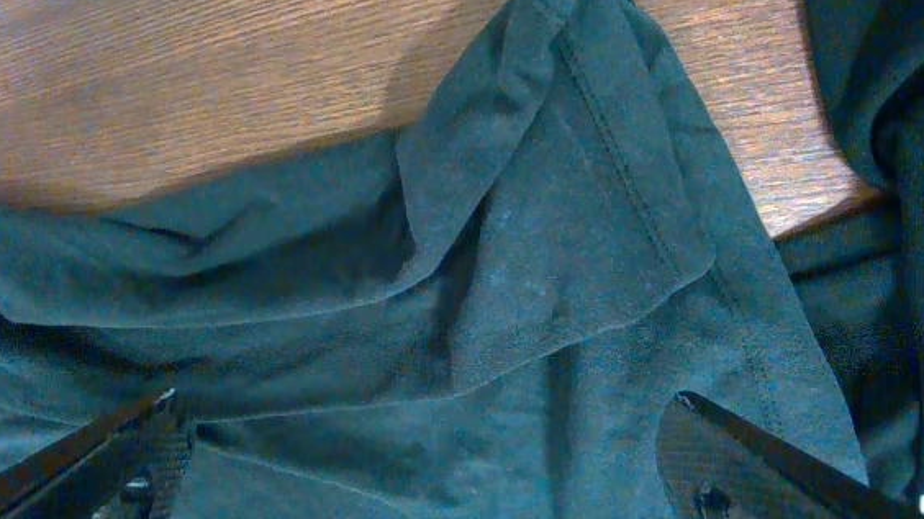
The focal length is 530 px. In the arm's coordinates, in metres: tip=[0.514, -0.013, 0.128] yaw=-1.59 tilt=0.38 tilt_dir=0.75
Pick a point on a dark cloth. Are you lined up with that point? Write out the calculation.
Dark cloth: pixel (430, 305)
Spot straight below the gripper: (503, 270)
Error right in the picture ≈ -0.034 m
Error up in the picture ≈ -0.023 m
Picture right, in the arm's axes = (cos(yaw), sin(yaw)) = (cos(-1.59), sin(-1.59)) = (-0.019, -1.000)
Picture up, in the arm's axes = (-sin(yaw), cos(yaw)) = (1.000, -0.019)
Move = error right · picture right + error up · picture up = -0.034 · (-0.019, -1.000) + (-0.023) · (1.000, -0.019) = (-0.022, 0.034) m
Goal = tip + move = (0.514, -0.013) + (-0.022, 0.034) = (0.492, 0.021) m
Distance to move = √((-0.022)² + 0.034²) = 0.040 m
Lined up (within 0.02 m)? 0.040 ≥ 0.02, so no
